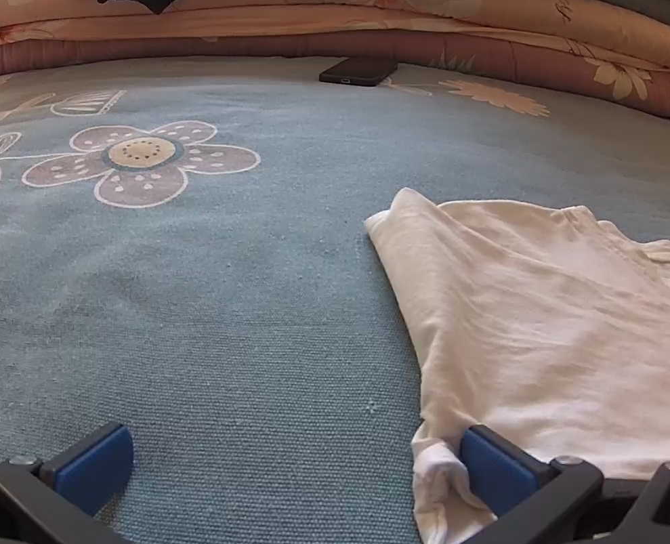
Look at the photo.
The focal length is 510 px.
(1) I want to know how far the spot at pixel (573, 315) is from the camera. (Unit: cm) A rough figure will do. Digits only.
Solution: 22
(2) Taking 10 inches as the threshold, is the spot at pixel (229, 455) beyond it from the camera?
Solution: No.
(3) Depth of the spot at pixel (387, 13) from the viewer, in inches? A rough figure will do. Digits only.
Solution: 29
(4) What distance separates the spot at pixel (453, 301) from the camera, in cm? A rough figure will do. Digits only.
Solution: 20
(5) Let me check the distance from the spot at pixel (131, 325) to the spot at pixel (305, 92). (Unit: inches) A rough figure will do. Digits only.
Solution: 16
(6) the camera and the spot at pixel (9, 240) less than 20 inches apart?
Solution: Yes.
